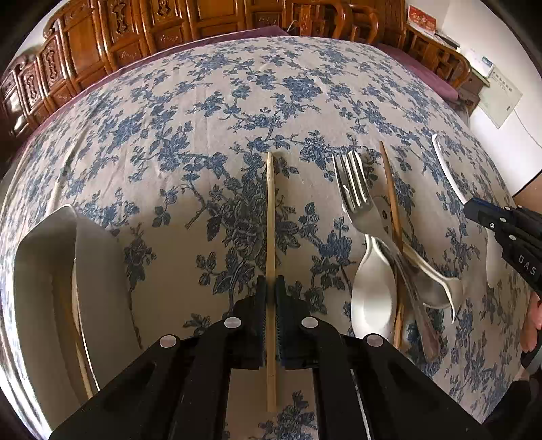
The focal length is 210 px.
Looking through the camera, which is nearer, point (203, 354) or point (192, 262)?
point (203, 354)

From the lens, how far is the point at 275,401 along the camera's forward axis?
0.327 ft

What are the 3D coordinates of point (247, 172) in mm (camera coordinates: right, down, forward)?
(-18, -46, 163)

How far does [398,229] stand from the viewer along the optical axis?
132 millimetres

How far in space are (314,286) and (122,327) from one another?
131 millimetres

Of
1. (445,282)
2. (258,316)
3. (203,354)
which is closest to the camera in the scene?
(203,354)

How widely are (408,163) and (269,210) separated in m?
0.16

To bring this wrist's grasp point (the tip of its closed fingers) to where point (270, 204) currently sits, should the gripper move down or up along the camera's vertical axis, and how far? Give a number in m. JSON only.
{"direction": "up", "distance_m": 0.053}

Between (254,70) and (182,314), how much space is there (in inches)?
12.37

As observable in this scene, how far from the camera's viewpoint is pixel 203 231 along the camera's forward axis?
0.470ft

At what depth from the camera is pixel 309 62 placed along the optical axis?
0.26m

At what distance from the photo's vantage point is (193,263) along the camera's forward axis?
0.13 meters

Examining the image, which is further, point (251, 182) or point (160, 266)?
point (251, 182)

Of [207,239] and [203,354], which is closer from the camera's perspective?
[203,354]

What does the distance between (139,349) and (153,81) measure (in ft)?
1.24

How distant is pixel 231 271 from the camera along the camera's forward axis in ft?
0.44

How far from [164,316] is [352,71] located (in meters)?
0.41

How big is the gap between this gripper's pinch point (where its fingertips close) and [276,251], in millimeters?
22

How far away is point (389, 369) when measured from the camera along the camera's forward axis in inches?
1.94

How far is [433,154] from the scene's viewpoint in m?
0.19

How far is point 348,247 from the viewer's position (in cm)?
14.0

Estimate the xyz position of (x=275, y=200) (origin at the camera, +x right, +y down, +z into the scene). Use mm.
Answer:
(4, -22, 153)

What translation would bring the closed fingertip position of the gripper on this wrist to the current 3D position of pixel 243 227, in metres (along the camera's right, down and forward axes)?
(-0.019, -0.037, 0.014)

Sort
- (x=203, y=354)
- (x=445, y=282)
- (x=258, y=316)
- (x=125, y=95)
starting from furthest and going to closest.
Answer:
(x=125, y=95)
(x=445, y=282)
(x=258, y=316)
(x=203, y=354)

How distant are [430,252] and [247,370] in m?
0.17

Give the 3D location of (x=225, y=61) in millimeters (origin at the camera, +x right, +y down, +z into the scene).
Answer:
(-76, -283, 258)

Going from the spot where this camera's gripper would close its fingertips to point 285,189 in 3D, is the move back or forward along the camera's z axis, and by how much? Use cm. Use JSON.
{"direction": "forward", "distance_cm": 2.7}
